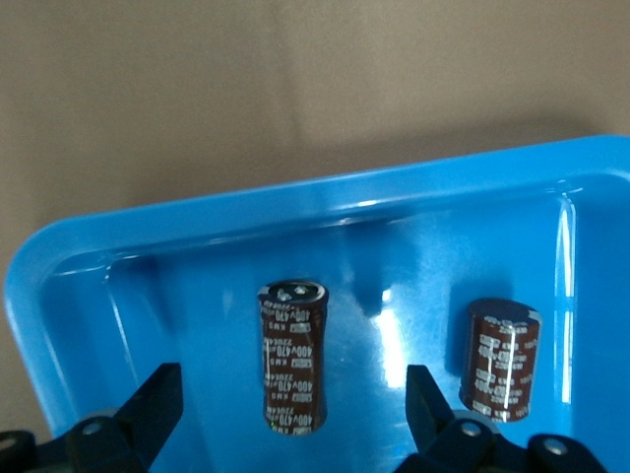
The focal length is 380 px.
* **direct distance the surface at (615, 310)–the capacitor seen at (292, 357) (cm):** 14.1
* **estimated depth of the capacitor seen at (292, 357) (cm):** 15.1
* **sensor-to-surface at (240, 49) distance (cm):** 15.2
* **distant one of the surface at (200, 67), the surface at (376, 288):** surface at (376, 288)
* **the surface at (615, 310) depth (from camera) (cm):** 16.4
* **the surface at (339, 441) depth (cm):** 19.8
